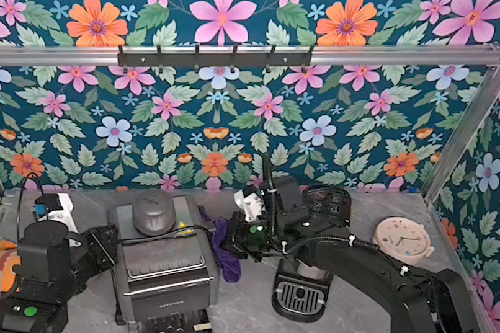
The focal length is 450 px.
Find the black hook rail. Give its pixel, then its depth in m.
(198, 60), 0.933 m
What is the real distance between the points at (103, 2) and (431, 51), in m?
0.680
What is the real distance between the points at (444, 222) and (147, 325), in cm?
84.3
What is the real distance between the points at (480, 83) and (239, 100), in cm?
53.5
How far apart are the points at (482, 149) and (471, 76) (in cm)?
17.3
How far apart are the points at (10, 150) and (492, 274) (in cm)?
119.5
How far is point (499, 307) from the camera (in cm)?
101.4
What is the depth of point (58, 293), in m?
0.594
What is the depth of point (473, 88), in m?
1.031
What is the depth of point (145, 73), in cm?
100.2
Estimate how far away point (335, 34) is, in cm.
93.4
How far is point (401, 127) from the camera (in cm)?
111.6
